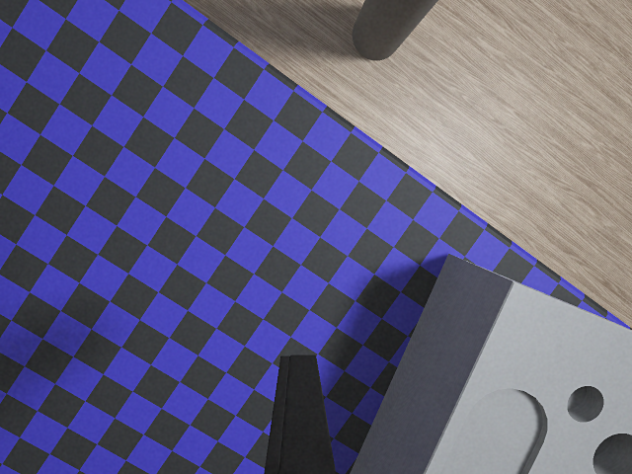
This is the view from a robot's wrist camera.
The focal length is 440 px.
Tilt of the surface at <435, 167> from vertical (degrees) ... 90
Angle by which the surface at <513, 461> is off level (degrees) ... 0
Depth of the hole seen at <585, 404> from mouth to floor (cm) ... 1.0
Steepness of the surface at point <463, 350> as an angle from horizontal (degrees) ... 90
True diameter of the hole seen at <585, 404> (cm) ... 1.5
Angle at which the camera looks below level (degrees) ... 82
